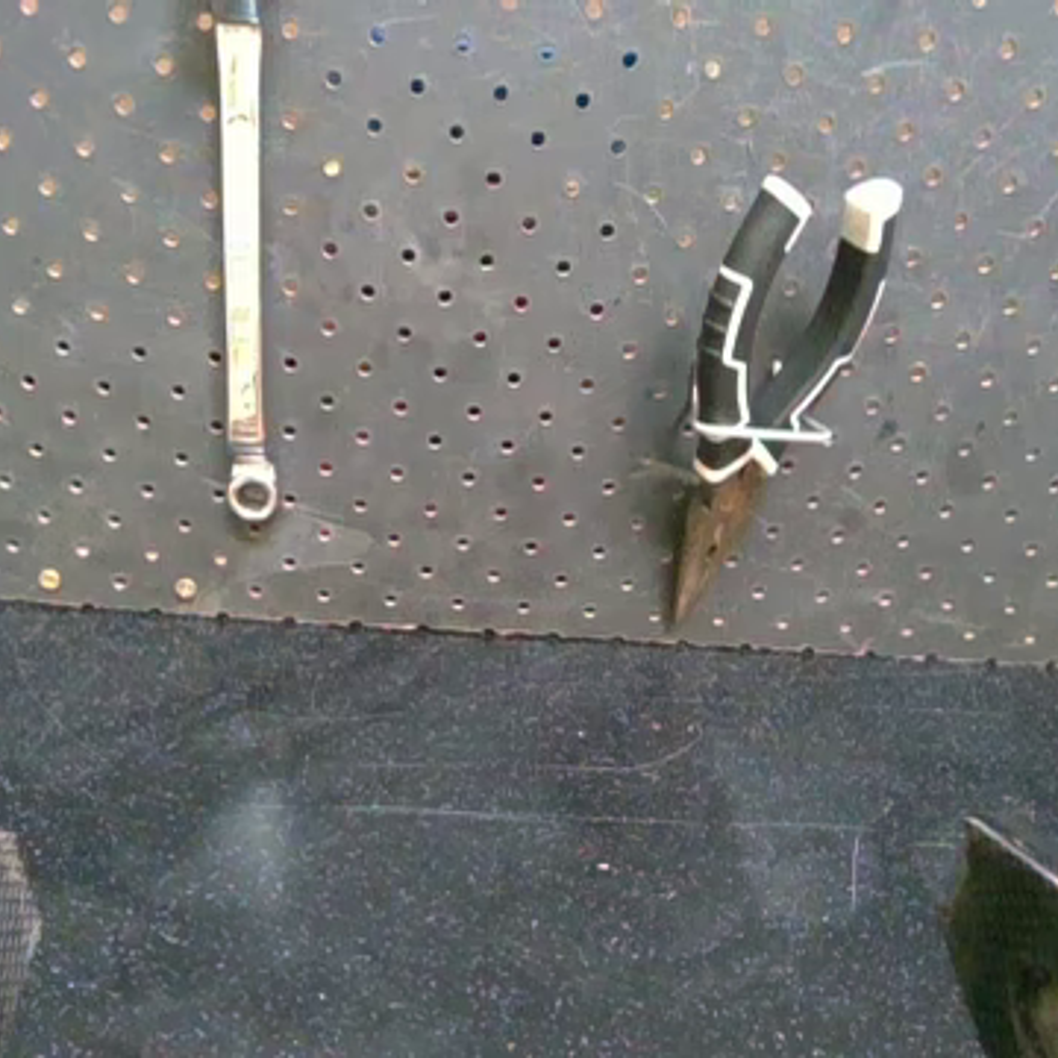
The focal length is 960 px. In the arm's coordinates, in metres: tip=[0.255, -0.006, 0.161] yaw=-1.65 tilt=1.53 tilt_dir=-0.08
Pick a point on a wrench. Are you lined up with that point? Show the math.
Wrench: at (242, 268)
Where the gripper would land if it went straight down: below the image
Gap right in the image ≈ -0.090 m
Gap up in the image ≈ 0.245 m
Image right, in the arm's axes = (cos(yaw), sin(yaw)) = (cos(-1.65), sin(-1.65)) = (-0.079, -0.997)
Image up, in the arm's axes = (-sin(yaw), cos(yaw)) = (0.997, -0.079)
Move = gap right × image right + gap up × image up = -0.090 × (-0.079, -0.997) + 0.245 × (0.997, -0.079) = (0.251, 0.070) m
New position = tip + move = (0.255, -0.006) + (0.251, 0.070) = (0.506, 0.064) m
Length of the move = √(0.251² + 0.070²) = 0.261 m
Lined up (within 0.02 m)? 0.261 ≥ 0.02, so no
